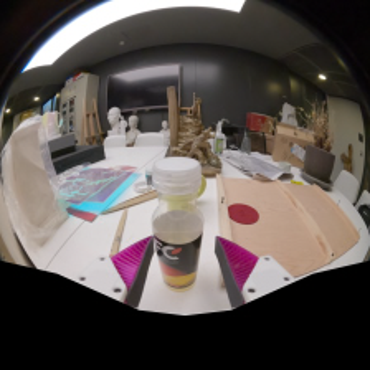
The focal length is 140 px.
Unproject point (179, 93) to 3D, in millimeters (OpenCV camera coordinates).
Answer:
(-115, -1559, 2122)

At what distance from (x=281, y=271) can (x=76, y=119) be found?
331.5 centimetres

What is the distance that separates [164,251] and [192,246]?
28 mm

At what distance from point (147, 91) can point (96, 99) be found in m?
1.250

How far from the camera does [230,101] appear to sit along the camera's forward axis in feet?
7.092

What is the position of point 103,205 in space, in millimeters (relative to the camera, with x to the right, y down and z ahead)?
(-218, 56, 333)

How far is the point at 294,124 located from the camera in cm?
175.5

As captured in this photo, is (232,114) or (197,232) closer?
(197,232)

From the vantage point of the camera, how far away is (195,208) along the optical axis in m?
0.130

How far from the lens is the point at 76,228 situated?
27.0cm

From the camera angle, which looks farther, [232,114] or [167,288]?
[232,114]

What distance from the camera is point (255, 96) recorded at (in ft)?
6.737

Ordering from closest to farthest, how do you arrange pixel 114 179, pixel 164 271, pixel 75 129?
pixel 164 271 → pixel 114 179 → pixel 75 129

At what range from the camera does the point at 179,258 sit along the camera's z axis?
0.132m

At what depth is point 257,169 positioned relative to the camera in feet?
2.222

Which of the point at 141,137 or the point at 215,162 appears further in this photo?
the point at 141,137

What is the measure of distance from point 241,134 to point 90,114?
287.7 cm

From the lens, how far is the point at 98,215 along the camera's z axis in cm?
32.9

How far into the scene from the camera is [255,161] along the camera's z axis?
81.5cm

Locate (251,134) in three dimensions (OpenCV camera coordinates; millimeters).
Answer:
(1062, -798, 2054)

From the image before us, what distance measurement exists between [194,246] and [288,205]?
415mm

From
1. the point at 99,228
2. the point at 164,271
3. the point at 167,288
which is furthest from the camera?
the point at 99,228

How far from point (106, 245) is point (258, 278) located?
0.282 metres
